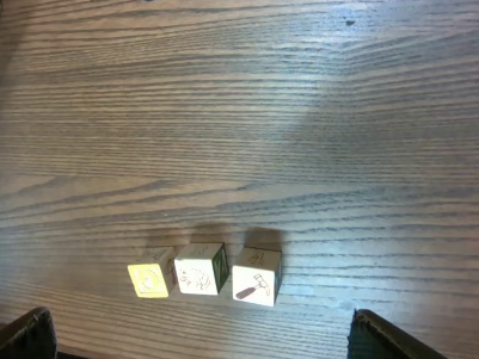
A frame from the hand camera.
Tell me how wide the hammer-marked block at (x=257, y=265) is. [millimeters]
32 mm.
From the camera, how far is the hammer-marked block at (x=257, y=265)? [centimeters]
27.4 cm.
